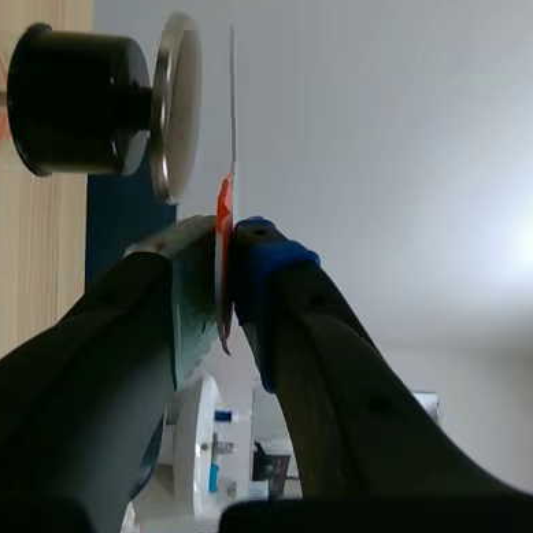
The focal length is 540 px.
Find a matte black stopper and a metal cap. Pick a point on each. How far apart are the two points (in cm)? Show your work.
Matte black stopper: pixel (73, 97), depth ~ 12.6 cm
Metal cap: pixel (177, 104), depth ~ 12.5 cm
Gap in the image plane ~ 2.5 cm
Depth gap = 12.6 - 12.5 = 0.1 cm
Straight-line distance = sqrt(gap in the image plane**2 + depth gap**2) = sqrt(2.5**2 + 0.1**2) = 2.5 cm
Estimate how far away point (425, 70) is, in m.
1.210
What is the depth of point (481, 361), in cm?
281.6
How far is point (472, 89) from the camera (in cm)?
125.4
